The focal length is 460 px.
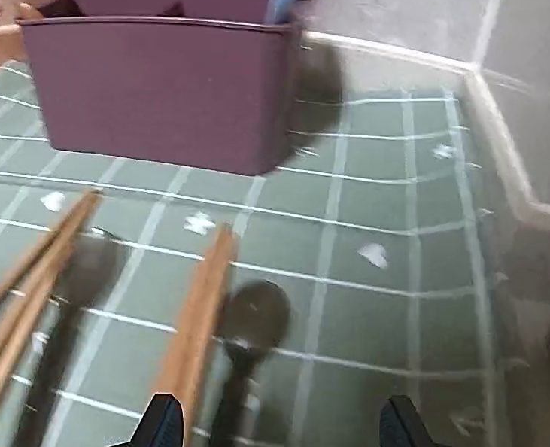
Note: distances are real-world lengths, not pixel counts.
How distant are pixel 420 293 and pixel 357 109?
190 millimetres

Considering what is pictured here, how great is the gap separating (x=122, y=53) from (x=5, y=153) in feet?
0.452

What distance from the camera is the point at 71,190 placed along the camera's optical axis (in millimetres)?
282

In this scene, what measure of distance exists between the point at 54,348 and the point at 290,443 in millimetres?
117

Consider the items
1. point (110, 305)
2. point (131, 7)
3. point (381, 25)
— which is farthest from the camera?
point (381, 25)

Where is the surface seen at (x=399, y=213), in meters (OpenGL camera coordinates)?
(0.076, 0.007, -0.278)

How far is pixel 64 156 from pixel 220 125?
4.88 inches

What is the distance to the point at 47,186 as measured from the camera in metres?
0.284

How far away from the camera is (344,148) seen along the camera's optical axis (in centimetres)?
33.4

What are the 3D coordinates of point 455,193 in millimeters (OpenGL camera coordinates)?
(111, 20, -272)

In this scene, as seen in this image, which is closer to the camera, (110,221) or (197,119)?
(110,221)

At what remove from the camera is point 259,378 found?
19.3 cm

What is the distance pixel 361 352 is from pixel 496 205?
11.6cm

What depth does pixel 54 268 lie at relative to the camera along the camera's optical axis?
228 millimetres

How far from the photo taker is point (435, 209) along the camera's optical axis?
272mm

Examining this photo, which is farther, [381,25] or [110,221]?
[381,25]

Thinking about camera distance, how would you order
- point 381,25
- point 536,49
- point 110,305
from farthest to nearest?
point 381,25
point 536,49
point 110,305

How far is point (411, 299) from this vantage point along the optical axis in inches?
9.07

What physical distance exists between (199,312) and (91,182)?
13.4 cm

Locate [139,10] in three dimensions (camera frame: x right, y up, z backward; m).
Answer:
(-0.099, 0.161, -0.309)

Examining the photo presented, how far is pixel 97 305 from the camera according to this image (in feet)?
0.706

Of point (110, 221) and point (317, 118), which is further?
point (317, 118)

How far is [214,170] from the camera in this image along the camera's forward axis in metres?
0.307
